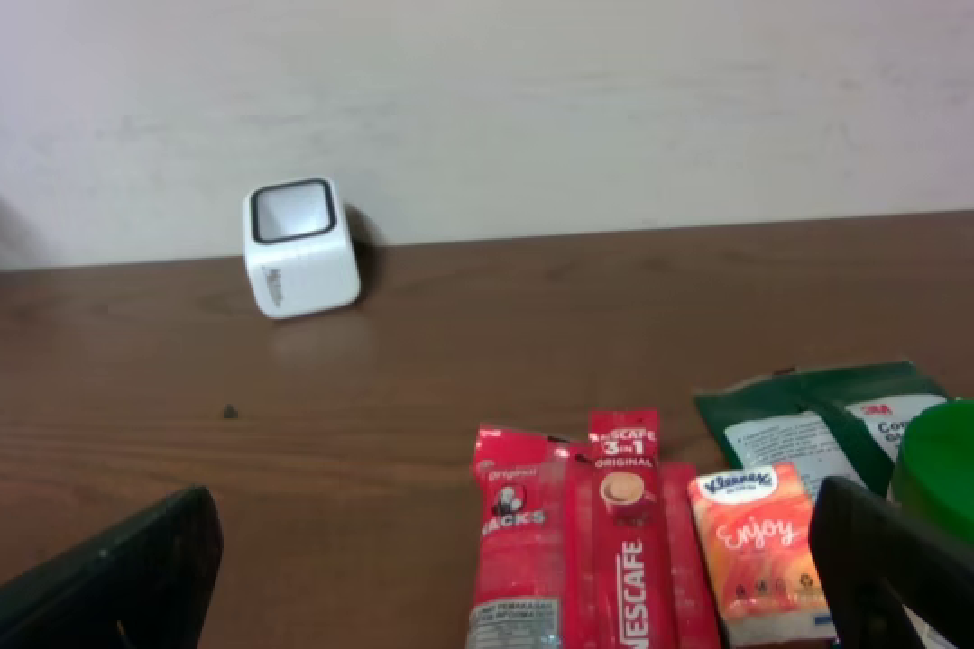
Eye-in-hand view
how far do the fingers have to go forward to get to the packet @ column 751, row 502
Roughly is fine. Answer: Approx. 13 cm.
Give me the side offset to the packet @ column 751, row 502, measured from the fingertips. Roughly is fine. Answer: Right 11 cm.
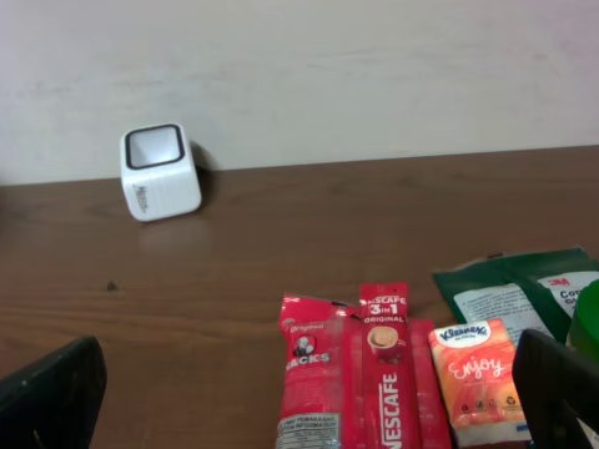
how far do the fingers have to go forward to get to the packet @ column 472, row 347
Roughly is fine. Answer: Approx. 13 cm.
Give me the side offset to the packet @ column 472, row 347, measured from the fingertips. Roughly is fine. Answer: Right 11 cm.
